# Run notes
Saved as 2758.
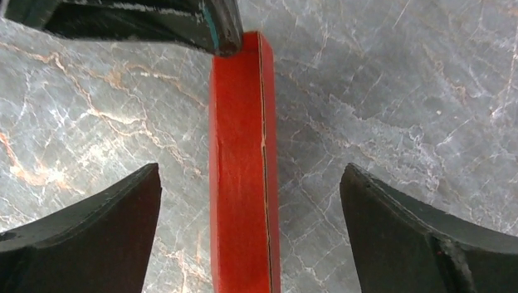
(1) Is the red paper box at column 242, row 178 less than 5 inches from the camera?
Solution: no
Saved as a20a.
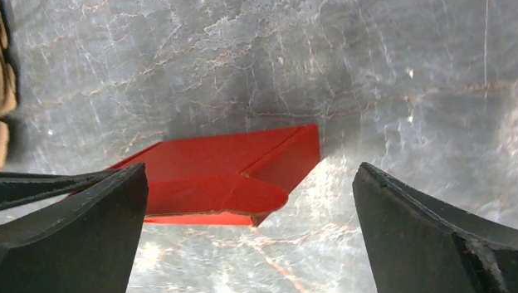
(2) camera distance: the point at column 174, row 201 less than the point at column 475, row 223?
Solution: no
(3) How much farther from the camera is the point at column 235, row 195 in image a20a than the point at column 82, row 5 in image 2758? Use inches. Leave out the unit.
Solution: 1.2
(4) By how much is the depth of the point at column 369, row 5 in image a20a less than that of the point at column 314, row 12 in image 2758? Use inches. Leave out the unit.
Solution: 2.6
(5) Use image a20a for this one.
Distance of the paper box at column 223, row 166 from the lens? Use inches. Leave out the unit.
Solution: 6.8
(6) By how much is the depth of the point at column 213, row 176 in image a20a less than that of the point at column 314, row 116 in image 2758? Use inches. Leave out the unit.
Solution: 3.5
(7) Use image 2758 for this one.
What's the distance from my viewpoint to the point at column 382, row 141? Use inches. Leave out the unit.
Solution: 9.8
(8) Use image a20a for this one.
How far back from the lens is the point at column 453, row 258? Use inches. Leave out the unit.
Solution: 3.0
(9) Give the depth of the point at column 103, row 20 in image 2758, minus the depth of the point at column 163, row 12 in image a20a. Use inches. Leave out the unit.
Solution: -5.1
